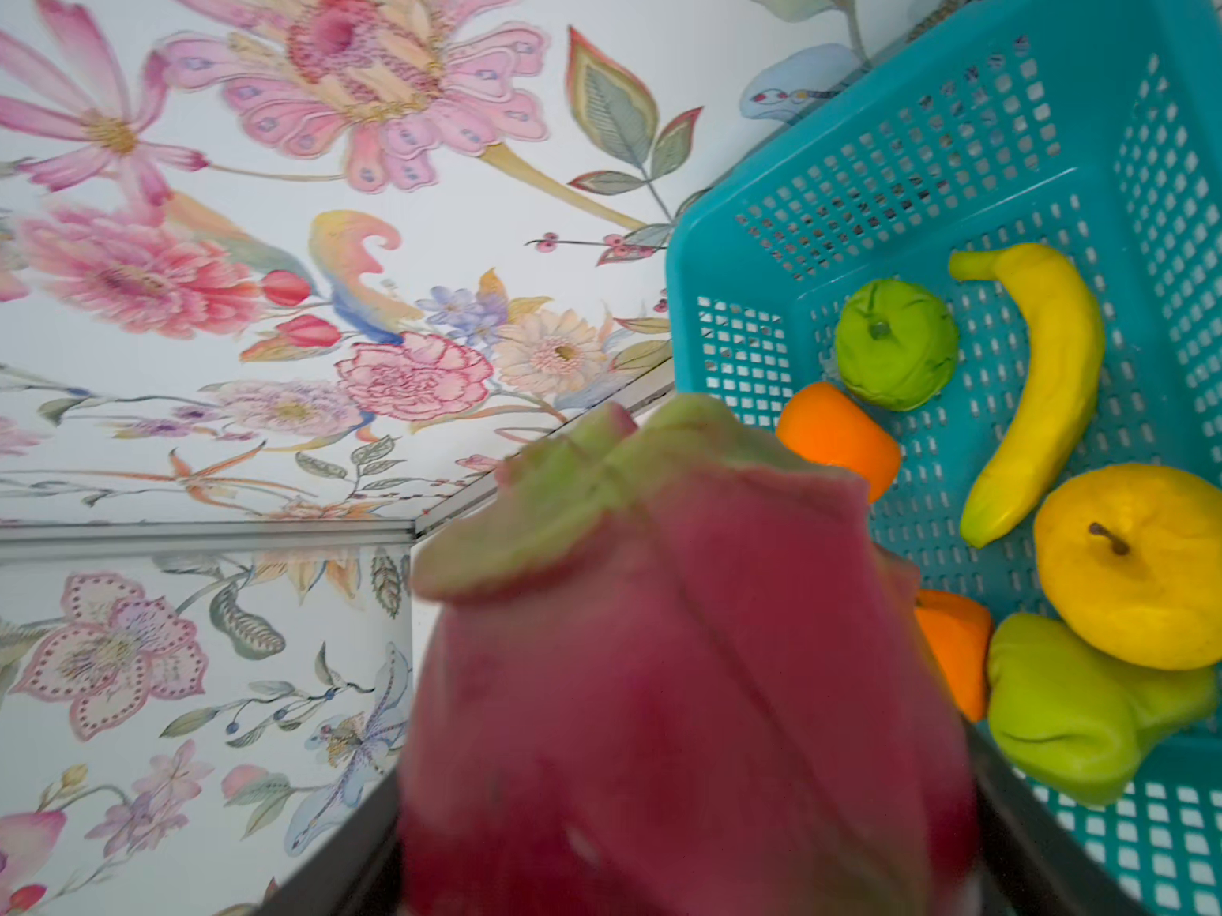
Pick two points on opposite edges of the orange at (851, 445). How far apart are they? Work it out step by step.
Real size ≈ 7.2 cm
Edge pixels: (789, 401), (895, 477)
Apparent size = sqrt((895 - 789)^2 + (477 - 401)^2) = 130 px
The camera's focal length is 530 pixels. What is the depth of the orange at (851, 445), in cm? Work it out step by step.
Depth = focal length * real size / apparent size = 530 * 7.2 / 130 = 29.4 cm
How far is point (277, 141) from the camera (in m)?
0.261
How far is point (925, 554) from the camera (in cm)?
32.0
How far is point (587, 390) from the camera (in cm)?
56.0
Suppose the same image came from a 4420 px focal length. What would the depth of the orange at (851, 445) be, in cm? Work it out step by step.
Depth = focal length * real size / apparent size = 4420 * 7.2 / 130 = 244.8 cm
